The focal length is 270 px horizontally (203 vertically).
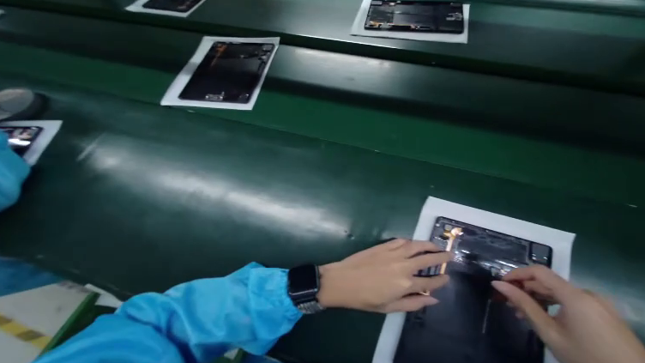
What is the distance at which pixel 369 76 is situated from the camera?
20.02 inches

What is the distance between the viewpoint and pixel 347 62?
1.735ft

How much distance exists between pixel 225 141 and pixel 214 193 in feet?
0.419

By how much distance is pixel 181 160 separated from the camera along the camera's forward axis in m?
0.491

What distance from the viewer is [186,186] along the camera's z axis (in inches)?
18.77

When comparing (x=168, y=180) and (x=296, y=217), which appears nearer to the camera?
(x=296, y=217)

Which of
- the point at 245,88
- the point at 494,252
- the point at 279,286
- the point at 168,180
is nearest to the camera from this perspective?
the point at 279,286

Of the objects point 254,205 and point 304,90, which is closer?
point 254,205

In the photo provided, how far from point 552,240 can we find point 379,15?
0.698 meters

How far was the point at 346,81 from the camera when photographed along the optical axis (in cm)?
51.0

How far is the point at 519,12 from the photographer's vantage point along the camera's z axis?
52.3cm

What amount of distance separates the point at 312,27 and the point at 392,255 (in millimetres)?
666

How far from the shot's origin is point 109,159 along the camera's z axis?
1.668 feet

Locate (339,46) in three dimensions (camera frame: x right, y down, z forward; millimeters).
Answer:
(39, -409, 550)

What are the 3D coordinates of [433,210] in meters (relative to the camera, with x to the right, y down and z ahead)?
(0.166, 0.055, 0.403)

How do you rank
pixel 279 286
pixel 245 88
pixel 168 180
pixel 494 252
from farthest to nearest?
pixel 245 88, pixel 168 180, pixel 494 252, pixel 279 286

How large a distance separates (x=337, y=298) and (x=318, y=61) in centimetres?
55.9

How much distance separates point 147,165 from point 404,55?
59.2 cm

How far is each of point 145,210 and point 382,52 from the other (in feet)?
2.002

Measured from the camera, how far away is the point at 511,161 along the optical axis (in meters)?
0.435

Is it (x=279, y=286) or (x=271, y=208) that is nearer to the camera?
(x=279, y=286)

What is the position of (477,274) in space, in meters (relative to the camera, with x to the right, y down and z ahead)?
(0.206, 0.160, 0.373)

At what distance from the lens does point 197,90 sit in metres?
0.546
